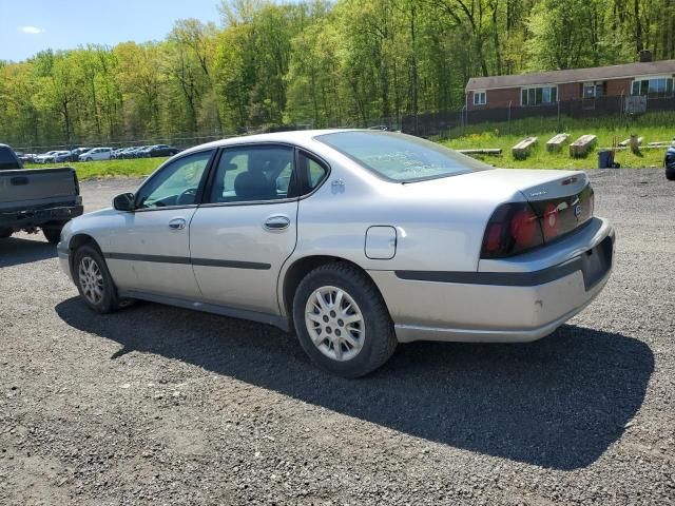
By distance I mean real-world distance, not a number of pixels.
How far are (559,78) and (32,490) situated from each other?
46134 mm

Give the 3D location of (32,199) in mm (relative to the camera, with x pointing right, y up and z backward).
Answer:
(-4984, 869, -9250)

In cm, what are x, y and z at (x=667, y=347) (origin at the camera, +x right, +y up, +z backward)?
(225, -64, -386)

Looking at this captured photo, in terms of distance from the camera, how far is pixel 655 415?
3.02 metres

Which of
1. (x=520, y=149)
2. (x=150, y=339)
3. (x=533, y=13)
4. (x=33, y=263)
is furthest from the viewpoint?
(x=533, y=13)

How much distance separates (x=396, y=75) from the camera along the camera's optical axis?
61469 millimetres

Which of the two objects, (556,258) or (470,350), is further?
(470,350)

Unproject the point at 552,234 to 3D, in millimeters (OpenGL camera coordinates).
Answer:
(1269, 109, -3350)

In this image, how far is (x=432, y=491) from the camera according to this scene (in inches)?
100

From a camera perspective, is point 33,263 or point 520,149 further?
point 520,149

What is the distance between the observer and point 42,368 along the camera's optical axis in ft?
14.2

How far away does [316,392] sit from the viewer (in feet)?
11.8

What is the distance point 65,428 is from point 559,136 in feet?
66.6

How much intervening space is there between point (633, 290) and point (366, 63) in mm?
59177

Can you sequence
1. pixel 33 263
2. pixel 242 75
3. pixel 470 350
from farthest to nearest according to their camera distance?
pixel 242 75 → pixel 33 263 → pixel 470 350

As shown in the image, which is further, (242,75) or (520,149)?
(242,75)

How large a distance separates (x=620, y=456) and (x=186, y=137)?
2311 inches

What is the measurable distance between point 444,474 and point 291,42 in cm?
6934

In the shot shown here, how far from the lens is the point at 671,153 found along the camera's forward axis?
12.2 meters

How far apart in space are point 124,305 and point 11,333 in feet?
3.31

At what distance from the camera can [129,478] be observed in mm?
2836

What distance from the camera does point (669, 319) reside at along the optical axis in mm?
4348

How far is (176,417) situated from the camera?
3.41m
